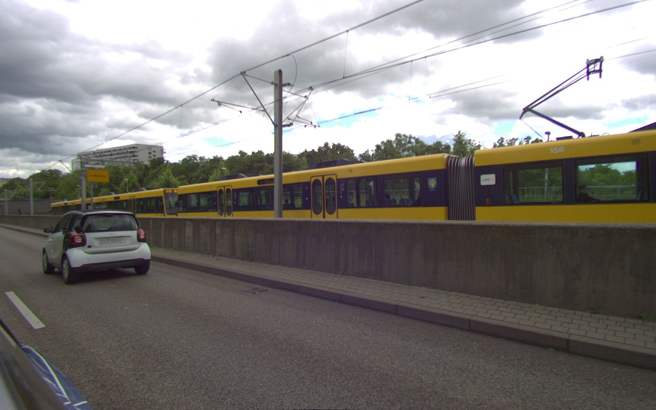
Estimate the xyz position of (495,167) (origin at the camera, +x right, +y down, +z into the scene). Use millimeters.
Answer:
(5177, -1051, 10219)

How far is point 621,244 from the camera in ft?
13.0

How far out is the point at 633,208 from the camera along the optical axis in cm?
820

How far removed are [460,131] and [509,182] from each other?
13.6 meters

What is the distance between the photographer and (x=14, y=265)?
997cm

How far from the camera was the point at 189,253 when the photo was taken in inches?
410

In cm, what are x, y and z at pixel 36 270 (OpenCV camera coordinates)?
(-743, 168, 883)

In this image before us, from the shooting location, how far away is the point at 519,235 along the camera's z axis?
183 inches

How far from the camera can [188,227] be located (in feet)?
35.1

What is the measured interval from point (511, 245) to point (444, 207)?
6452mm

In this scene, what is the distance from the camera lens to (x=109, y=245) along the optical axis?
6.45 meters

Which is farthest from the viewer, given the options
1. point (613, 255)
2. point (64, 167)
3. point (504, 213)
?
point (64, 167)

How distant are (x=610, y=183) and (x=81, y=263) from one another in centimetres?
1401

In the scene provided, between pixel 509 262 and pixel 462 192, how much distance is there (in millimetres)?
6311

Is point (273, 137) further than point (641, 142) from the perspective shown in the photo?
Yes

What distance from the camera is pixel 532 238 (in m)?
4.55

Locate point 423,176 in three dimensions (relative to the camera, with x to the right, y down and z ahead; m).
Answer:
(4.14, -1.11, 14.06)

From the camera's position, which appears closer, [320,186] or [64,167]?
[320,186]

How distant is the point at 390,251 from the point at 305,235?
2077mm

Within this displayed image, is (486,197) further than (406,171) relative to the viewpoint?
No

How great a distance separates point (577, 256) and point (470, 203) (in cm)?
650

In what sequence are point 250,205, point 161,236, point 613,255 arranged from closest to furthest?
point 613,255, point 161,236, point 250,205

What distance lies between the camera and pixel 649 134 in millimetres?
8024
